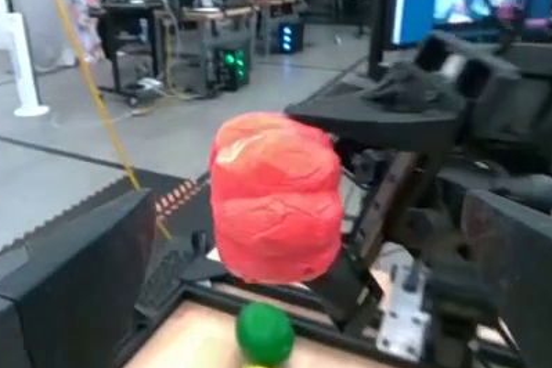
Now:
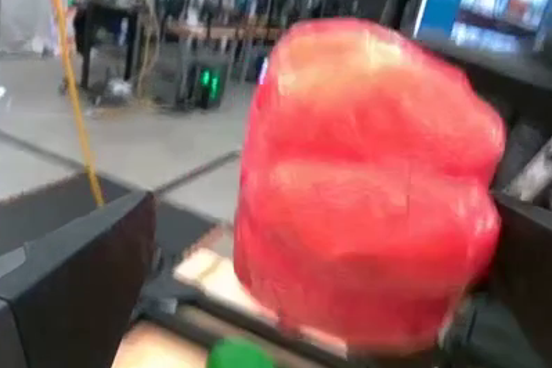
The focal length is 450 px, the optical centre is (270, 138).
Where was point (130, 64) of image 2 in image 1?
[156, 61]
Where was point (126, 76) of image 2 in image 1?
[154, 73]
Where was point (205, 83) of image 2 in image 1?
[230, 66]
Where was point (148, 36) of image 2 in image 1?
[168, 30]
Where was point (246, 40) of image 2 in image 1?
[264, 14]
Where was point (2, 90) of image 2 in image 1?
[45, 108]
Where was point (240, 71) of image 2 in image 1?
[263, 44]
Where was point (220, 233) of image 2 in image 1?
hidden
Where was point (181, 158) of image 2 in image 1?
hidden
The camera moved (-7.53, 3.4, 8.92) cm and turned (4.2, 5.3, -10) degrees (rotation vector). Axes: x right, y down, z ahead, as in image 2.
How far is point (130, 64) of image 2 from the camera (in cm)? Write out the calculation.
In image 1: (156, 61)
Lens distortion: small
With the camera's turn undone = (156, 61) rotated by (-4.2, -5.3, 10) degrees = (125, 70)
Disparity in y = 70 - 64 = 6 px, too small to triangulate
Depth by eye ≈ 424.6 cm
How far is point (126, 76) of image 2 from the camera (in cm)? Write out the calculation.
In image 1: (154, 73)
Lens distortion: small
With the camera's turn undone = (154, 73) rotated by (-4.2, -5.3, 10) degrees = (121, 82)
Disparity in y = 82 - 76 = 6 px, too small to triangulate
Depth by eye ≈ 427.5 cm
